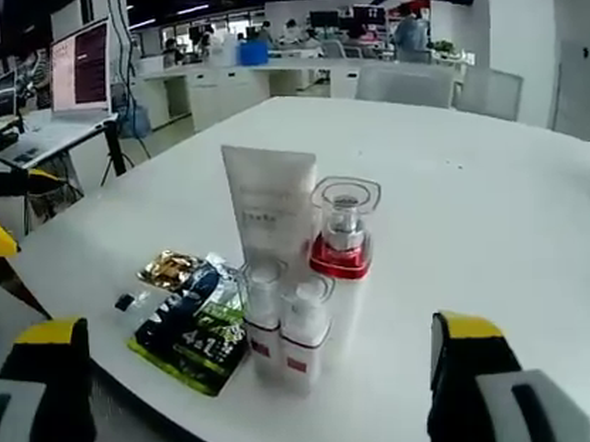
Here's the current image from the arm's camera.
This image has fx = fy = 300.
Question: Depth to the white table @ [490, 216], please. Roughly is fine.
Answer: 16 inches

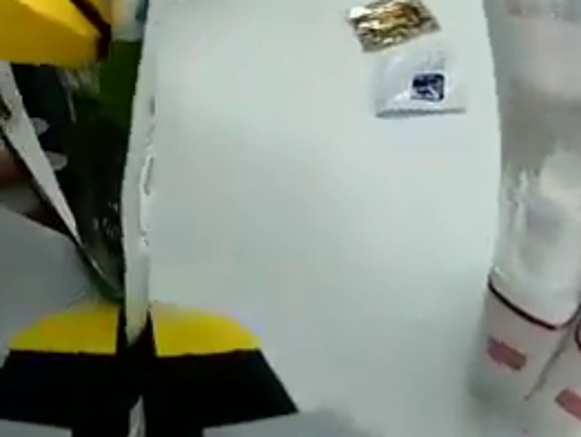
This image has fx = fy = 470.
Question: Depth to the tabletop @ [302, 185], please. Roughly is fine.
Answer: 11 inches

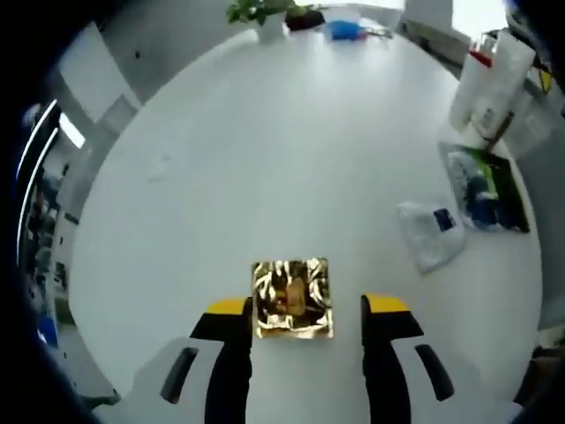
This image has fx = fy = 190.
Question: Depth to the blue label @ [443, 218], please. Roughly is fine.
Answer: 5 inches

